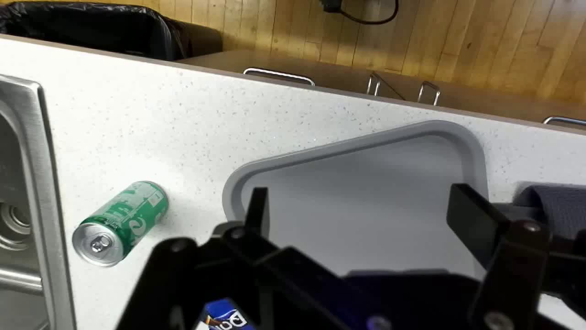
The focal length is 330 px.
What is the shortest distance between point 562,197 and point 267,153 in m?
0.326

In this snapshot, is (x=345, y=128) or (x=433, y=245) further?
(x=433, y=245)

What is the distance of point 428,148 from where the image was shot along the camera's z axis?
1.239 ft

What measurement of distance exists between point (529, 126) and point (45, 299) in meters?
0.708

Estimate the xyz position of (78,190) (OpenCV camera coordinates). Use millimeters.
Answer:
(-287, 39, 442)

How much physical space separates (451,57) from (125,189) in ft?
3.775

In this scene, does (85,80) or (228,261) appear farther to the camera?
(85,80)

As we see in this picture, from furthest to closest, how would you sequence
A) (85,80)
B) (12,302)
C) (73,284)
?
(12,302) > (73,284) > (85,80)

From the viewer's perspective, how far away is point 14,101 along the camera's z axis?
1.321ft

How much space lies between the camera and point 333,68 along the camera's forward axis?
3.870ft

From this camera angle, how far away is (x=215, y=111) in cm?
38.7

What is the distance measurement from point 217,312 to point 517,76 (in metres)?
1.258

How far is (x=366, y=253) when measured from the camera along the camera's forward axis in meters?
0.435

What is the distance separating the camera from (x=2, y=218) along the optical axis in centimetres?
66.5

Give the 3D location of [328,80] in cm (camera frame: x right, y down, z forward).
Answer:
(9.6, -23.7, 98.1)

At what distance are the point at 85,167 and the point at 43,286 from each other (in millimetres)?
231

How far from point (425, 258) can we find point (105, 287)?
1.510ft

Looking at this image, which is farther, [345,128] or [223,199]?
[223,199]

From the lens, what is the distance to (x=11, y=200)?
0.620 m

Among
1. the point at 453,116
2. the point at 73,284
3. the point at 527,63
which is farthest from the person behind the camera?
the point at 527,63

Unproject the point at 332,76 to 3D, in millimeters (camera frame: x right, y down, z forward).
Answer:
(113, -261, 1034)

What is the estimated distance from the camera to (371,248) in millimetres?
431

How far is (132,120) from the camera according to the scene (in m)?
0.399
